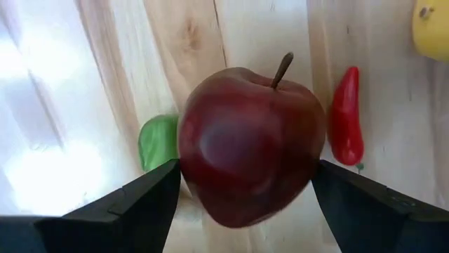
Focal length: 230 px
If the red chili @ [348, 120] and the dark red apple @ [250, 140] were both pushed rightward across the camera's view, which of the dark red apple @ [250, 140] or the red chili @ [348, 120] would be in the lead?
the red chili
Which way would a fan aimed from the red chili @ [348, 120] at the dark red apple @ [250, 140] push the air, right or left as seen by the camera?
left
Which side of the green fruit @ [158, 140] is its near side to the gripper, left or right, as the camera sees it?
right
